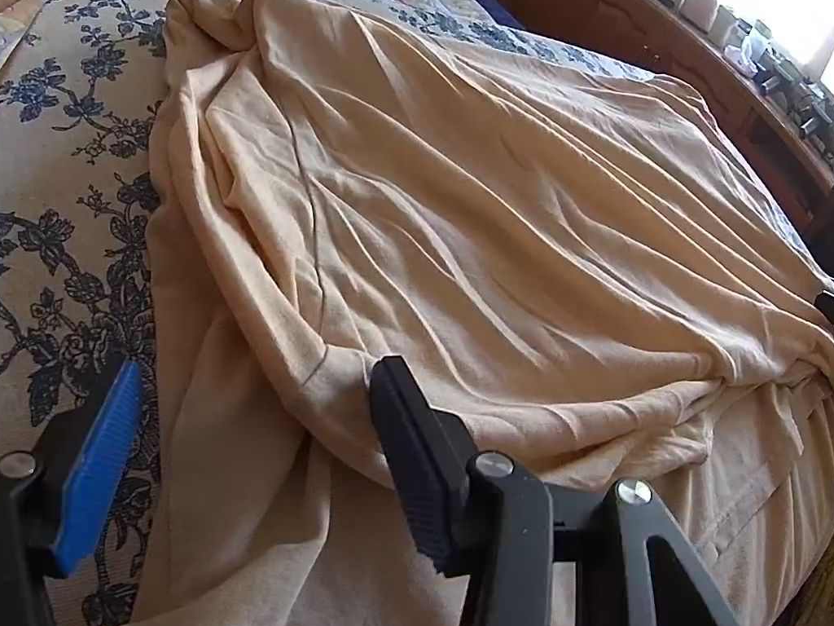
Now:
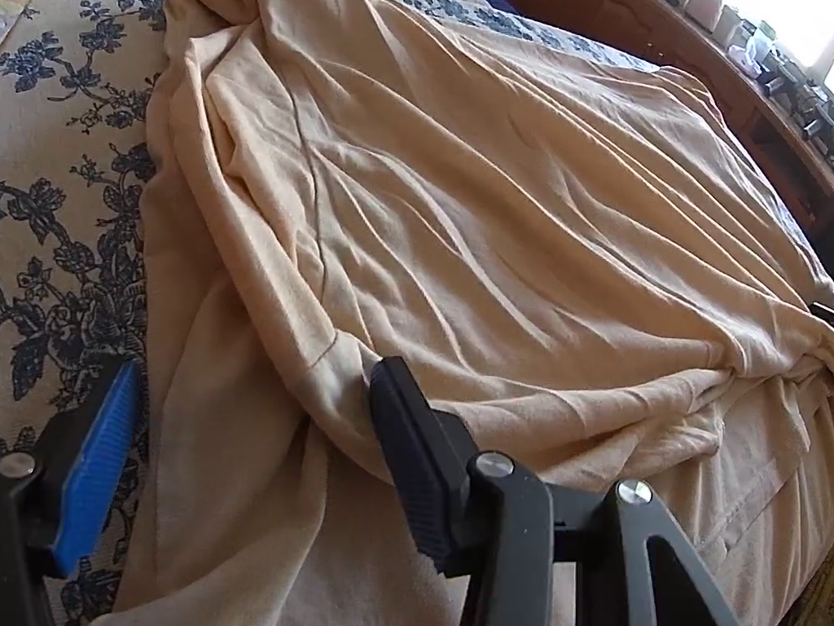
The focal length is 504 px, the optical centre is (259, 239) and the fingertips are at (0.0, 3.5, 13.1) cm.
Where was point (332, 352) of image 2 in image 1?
[324, 367]
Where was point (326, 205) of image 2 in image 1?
[324, 233]
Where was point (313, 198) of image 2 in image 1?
[311, 226]
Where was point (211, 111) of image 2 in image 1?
[209, 144]
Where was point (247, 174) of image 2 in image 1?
[245, 206]
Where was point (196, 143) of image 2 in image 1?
[189, 180]
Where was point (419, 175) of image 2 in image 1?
[414, 200]
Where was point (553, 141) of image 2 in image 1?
[545, 160]
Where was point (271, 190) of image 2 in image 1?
[270, 221]
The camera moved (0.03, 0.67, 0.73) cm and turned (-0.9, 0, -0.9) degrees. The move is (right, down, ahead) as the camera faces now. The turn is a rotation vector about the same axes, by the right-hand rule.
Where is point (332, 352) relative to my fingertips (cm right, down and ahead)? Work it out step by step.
Match in image 1: (324, 367)
Lens distortion: too large to triangulate
Depth ~ 11.7 cm
Right of the camera = (x - centre x) * depth / focal length = (332 - 259) * 11.7 / 504 = 1.7 cm
Down from the camera = (y - centre y) * depth / focal length = (352 - 239) * 11.7 / 504 = 2.6 cm
From the fingertips = (right, down, depth) - fingertips = (1.7, 2.6, 11.7) - (0.0, 3.5, 13.1) = (1.7, -0.9, -1.4) cm
If I closed now, would that point be between the fingertips? maybe
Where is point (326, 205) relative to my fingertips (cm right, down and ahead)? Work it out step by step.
Match in image 1: (324, 233)
Lens distortion: small
Corrected for the turn = (324, 233) rotated by (0.9, 0, 0.9) degrees = (324, 226)
Parallax in y = 226 - 205 = 21 px
Pixels from centre = 226 - 239 = -13 px
Depth = (focal length * move down - pixels from centre * move ahead) / parallax = (504 * 0.67 - (-13) * 0.73) / 21 = (337.68 - (-9.49)) / 21 = 347.17 / 21 = 16.5 cm
Right of the camera = (x - centre x) * depth / focal length = (326 - 259) * 16.5 / 504 = 2.2 cm
Down from the camera = (y - centre y) * depth / focal length = (205 - 239) * 16.5 / 504 = -1.1 cm
From the fingertips = (right, down, depth) - fingertips = (2.2, -1.1, 16.5) - (0.0, 3.5, 13.1) = (2.2, -4.6, 3.4) cm
If I closed now, would that point be between the fingertips? no
